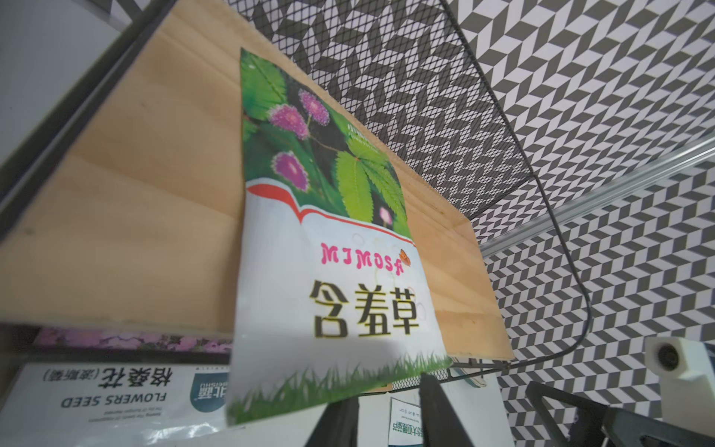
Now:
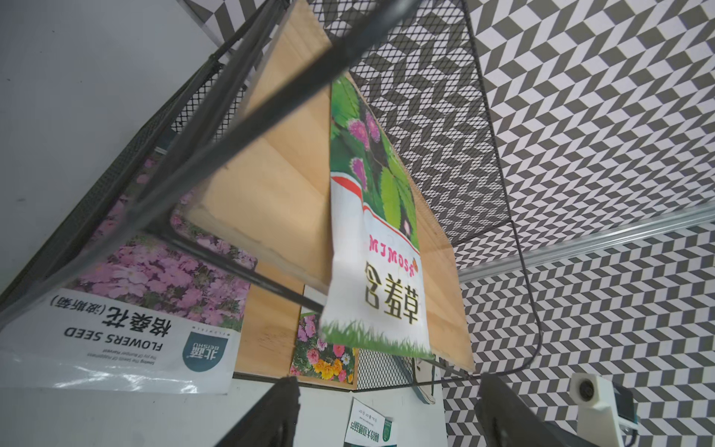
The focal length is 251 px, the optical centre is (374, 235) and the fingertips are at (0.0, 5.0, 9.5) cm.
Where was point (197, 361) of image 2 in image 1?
[206, 402]
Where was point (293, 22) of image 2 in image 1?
[181, 14]
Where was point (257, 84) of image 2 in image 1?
[104, 103]
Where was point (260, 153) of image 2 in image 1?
[104, 191]
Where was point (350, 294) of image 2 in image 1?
[280, 340]
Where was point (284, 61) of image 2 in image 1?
[157, 63]
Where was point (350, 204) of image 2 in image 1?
[271, 216]
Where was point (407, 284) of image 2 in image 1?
[394, 286]
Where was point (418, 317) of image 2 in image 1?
[419, 321]
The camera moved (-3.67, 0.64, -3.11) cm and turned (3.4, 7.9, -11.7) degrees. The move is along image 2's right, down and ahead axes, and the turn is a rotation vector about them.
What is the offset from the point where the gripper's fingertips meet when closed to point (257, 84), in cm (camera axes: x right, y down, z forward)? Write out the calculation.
In image 1: (104, 103)
Lens distortion: small
Without the rotation = (104, 103) rotated by (-3.4, -7.9, 11.7) degrees = (68, 39)
Shift in x = 68 − 257 = -189 px
Pixels from centre = 68 − 374 = -306 px
Depth = (focal length × move right − pixels from centre × move ahead) / shift = (251 × (-3.67) − (-306) × (-3.11)) / (-189) = (-921.17 − 951.66) / (-189) = -1872.83 / (-189) = 9.9 cm
Right of the camera ≈ -4.6 cm
Down from the camera ≈ -5.6 cm
From the fingertips = (right, down, depth) − fingertips = (-4.6, -5.6, 9.9) − (0.0, 5.0, 9.5) = (-4.6, -10.6, 0.4) cm
Would closing now pinch that exact spot? no
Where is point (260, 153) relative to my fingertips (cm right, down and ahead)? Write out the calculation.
In image 1: (104, 191)
Lens distortion: small
Without the rotation = (104, 191) rotated by (-3.4, -7.9, 11.7) degrees = (39, 133)
Shift in x = 39 − 260 = -221 px
Pixels from centre = 39 − 374 = -335 px
Depth = (focal length × move right − pixels from centre × move ahead) / shift = (251 × (-3.67) − (-335) × (-3.11)) / (-221) = (-921.17 − 1041.85) / (-221) = -1963.02 / (-221) = 8.9 cm
Right of the camera ≈ -4.1 cm
Down from the camera ≈ -2.7 cm
From the fingertips = (right, down, depth) − fingertips = (-4.1, -2.7, 8.9) − (0.0, 5.0, 9.5) = (-4.1, -7.7, -0.6) cm
Would closing now pinch that exact spot? no
